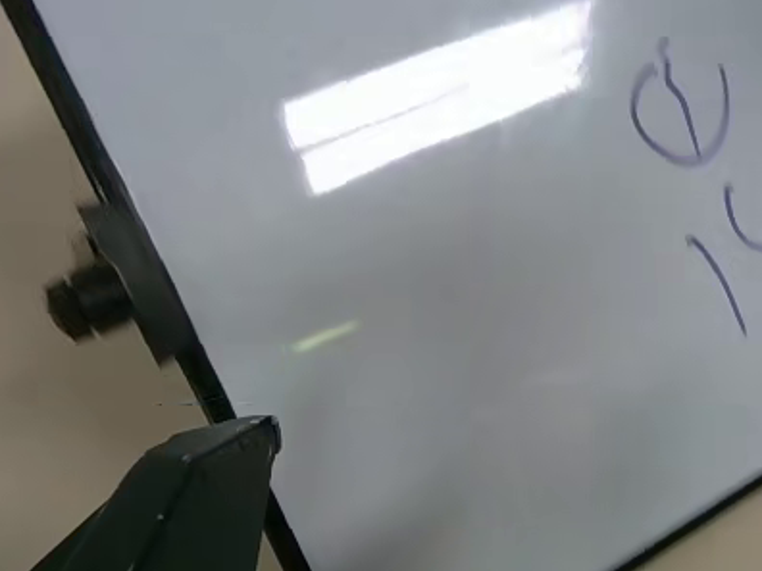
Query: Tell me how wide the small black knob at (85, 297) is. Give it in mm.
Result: 14 millimeters
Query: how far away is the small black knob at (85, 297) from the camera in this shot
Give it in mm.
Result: 137 millimeters
